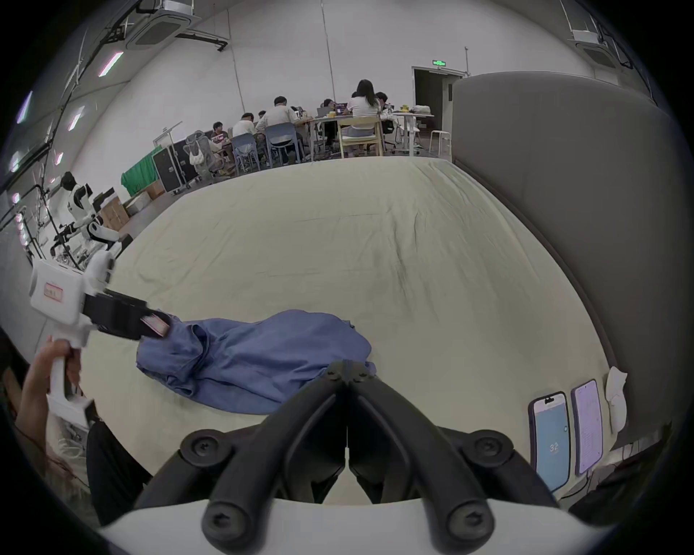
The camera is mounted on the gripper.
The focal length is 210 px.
Please tell me the depth of point <217, 168> as seen from the camera. Measure in m. No need to be exact. Return JSON.
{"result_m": 3.03}
Is point <477, 302> located more distant from the camera compared to point <464, 402>? Return JSON.
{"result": true}
Range to point <424, 214> in m? No need to be exact. Return JSON.
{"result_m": 0.55}
